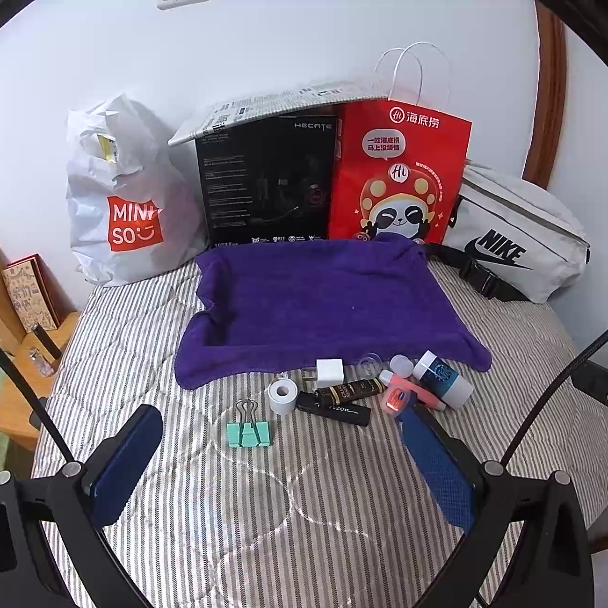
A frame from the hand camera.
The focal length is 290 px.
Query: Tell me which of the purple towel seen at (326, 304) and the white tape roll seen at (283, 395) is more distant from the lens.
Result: purple towel
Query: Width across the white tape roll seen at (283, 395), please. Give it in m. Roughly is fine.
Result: 0.03
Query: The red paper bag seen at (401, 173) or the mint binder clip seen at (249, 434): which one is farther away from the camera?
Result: red paper bag
